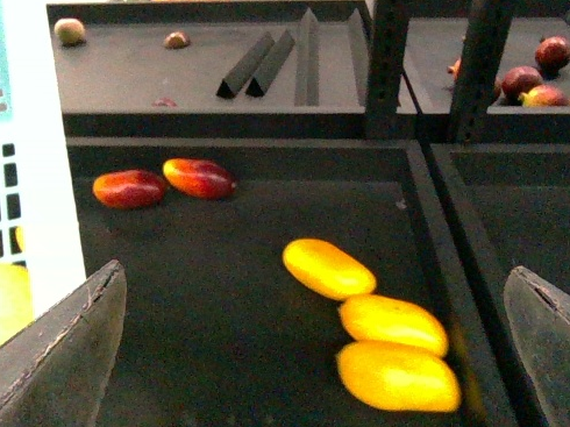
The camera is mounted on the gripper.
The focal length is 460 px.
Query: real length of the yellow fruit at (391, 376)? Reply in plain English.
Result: close to 121 millimetres
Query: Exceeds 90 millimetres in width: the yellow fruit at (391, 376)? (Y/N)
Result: N.
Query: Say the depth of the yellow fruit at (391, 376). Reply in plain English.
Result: I'd say 476 millimetres.
